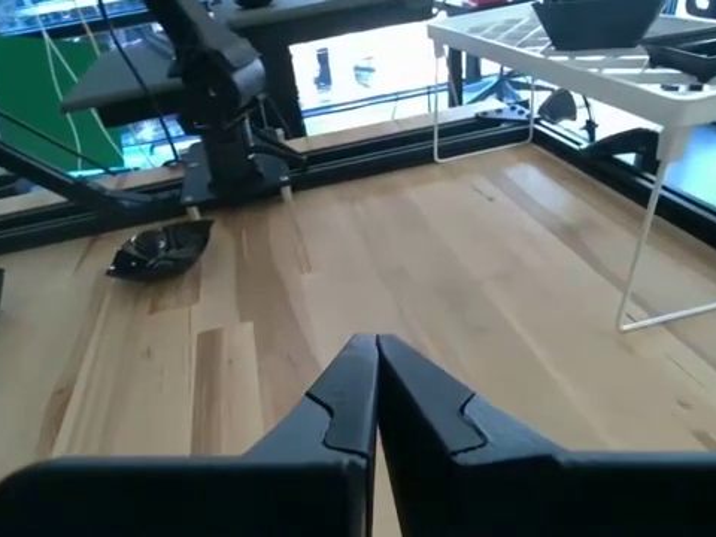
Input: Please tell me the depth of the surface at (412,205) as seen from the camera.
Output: 50.7 cm
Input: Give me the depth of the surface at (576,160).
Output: 53.6 cm
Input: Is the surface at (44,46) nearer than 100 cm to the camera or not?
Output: no
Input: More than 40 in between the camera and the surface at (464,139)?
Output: no
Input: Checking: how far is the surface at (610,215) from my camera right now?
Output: 44.9 cm
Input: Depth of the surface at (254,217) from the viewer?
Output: 52.4 cm
